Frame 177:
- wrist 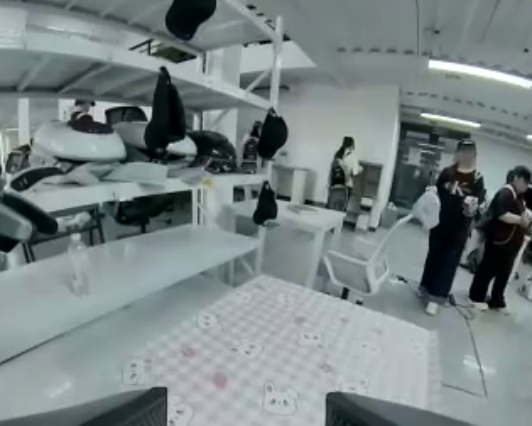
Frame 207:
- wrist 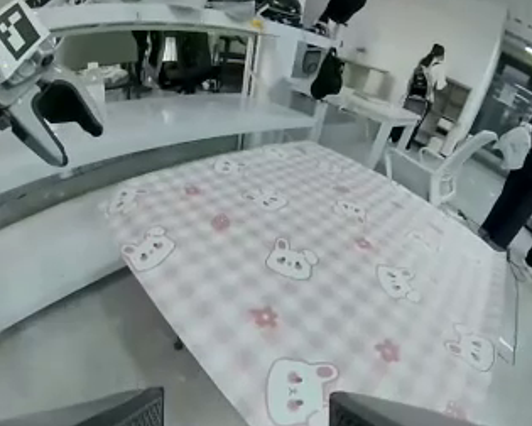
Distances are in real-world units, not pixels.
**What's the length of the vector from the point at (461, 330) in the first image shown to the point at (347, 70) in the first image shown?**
4014 mm

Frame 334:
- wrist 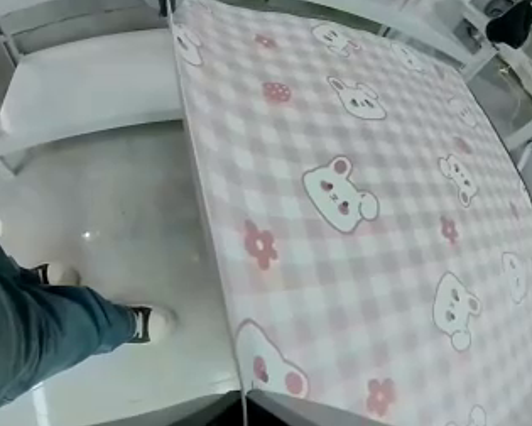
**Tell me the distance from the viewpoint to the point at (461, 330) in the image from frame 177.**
1762 mm

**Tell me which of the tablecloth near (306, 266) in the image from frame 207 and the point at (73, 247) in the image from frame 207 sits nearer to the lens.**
The tablecloth near (306, 266) in the image from frame 207

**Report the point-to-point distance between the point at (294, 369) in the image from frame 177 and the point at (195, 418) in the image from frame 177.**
268 mm

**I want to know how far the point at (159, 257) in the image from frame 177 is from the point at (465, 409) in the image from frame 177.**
1913 mm

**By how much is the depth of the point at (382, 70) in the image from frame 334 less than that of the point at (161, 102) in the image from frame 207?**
790 mm

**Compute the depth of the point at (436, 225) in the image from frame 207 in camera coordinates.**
590 mm

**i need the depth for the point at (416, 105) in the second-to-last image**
3377 mm

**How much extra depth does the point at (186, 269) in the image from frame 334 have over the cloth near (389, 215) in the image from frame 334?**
553 mm

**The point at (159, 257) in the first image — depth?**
1194 mm

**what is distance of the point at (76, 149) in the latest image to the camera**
928 mm

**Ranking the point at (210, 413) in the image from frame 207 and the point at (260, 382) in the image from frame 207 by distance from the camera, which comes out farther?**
The point at (210, 413) in the image from frame 207

